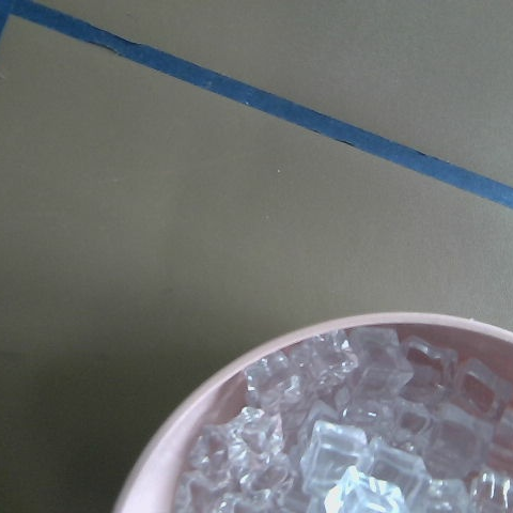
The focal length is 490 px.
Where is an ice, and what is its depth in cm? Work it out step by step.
Pixel: (357, 492)
Opposite edges: (330, 489), (400, 489)
Apparent size = 400 - 330 = 70 px
Real size ≈ 2.9 cm
Distance = focal length * real size / apparent size = 490 * 2.9 / 70 = 20.3 cm
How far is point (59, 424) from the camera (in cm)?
26.3
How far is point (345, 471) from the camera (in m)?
0.21
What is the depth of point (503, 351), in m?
0.18
